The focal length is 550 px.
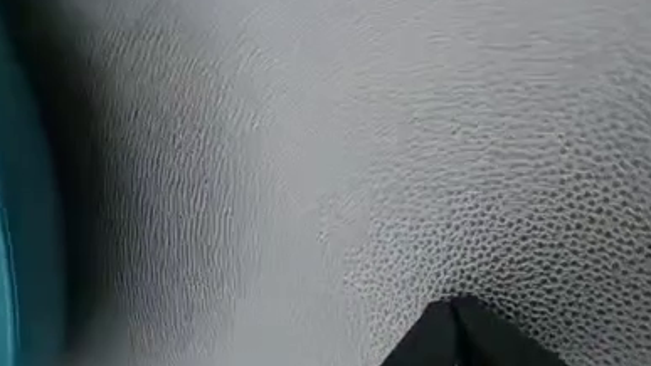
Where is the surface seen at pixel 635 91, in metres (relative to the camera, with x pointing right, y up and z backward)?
(0.046, 0.014, -0.076)

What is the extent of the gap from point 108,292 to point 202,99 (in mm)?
63

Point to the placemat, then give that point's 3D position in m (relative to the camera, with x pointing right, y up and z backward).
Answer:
(534, 141), at (0.034, 0.007, -0.085)

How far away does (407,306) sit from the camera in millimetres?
104

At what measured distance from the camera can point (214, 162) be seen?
11.9 cm

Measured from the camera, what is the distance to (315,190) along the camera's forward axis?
0.108m

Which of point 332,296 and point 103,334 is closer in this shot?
point 332,296

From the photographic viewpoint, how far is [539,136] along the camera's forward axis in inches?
3.34

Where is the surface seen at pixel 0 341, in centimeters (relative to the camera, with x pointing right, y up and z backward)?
(-9.2, -4.6, -16.4)

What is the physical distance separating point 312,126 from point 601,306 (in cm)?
6.1

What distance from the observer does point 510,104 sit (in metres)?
0.086

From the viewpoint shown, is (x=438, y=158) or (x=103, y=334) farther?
(x=103, y=334)

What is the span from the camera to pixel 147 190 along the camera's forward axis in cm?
13.1

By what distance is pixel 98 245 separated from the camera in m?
0.145

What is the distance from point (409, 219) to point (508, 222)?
1.8 centimetres

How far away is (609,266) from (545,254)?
0.034ft

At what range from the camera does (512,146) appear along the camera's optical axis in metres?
0.087

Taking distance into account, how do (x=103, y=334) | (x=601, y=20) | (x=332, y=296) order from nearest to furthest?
(x=601, y=20), (x=332, y=296), (x=103, y=334)
